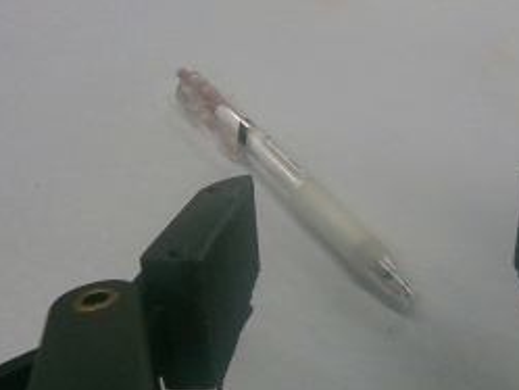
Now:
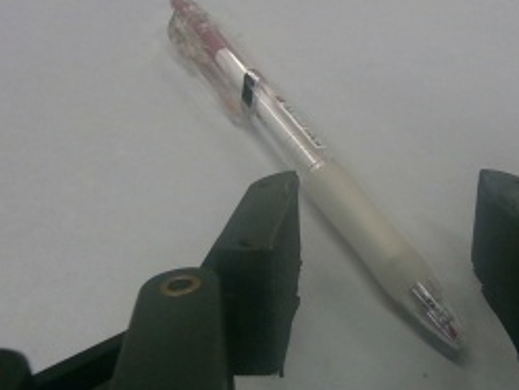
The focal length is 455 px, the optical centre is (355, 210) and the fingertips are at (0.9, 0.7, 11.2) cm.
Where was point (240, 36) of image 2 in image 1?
[235, 96]
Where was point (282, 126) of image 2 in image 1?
[270, 158]
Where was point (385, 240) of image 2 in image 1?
[351, 232]
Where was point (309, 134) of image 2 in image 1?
[292, 161]
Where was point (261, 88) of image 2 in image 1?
[252, 132]
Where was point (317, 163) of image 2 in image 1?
[298, 182]
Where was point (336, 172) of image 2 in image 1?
[313, 186]
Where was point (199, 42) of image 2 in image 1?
[201, 101]
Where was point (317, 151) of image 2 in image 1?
[298, 173]
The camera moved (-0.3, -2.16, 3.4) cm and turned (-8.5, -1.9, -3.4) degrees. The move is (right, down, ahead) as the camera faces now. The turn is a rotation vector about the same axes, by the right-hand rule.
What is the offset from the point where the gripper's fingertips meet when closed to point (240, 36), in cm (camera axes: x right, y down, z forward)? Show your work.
In image 1: (235, 96)
Lens distortion: small
Corrected for the turn = (235, 96) rotated by (8.5, 1.9, 3.4) degrees = (255, 15)
Shift in y = 15 - 36 = -21 px
Pixels from centre = 15 - 210 = -195 px
Depth = (focal length * move down - pixels from centre * move ahead) / shift = (455 * (-2.16) - (-195) * 3.4) / (-21) = (-982.8 - (-663)) / (-21) = -319.8 / (-21) = 15.2 cm
Right of the camera = (x - centre x) * depth / focal length = (240 - 355) * 15.2 / 455 = -3.8 cm
Down from the camera = (y - centre y) * depth / focal length = (36 - 210) * 15.2 / 455 = -5.8 cm
From the fingertips = (right, down, depth) - fingertips = (-3.8, -5.8, 15.2) - (0.9, 0.7, 11.2) = (-4.7, -6.5, 4.0) cm
If I closed now, would that point be between the fingertips? no
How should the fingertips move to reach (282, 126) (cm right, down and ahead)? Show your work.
In image 1: (270, 158)
Lens distortion: small
Corrected for the turn = (270, 158) rotated by (8.5, 1.9, 3.4) degrees = (289, 84)
Shift in y = 84 - 126 = -42 px
Pixels from centre = 84 - 210 = -126 px
Depth = (focal length * move down - pixels from centre * move ahead) / shift = (455 * (-2.16) - (-126) * 3.4) / (-42) = (-982.8 - (-428.4)) / (-42) = -554.4 / (-42) = 13.2 cm
Right of the camera = (x - centre x) * depth / focal length = (282 - 355) * 13.2 / 455 = -2.1 cm
Down from the camera = (y - centre y) * depth / focal length = (126 - 210) * 13.2 / 455 = -2.4 cm
From the fingertips = (right, down, depth) - fingertips = (-2.1, -2.4, 13.2) - (0.9, 0.7, 11.2) = (-3.0, -3.1, 2.0) cm
If I closed now, would that point be between the fingertips? no
